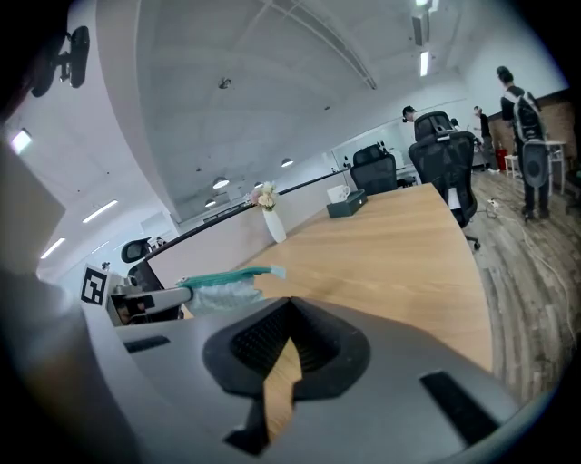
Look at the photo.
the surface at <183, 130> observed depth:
8 feet
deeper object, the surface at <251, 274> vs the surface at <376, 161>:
The surface at <376, 161>
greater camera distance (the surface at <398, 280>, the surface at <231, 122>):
The surface at <231, 122>
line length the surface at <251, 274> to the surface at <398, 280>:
1 foot
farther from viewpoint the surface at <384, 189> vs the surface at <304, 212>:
The surface at <384, 189>
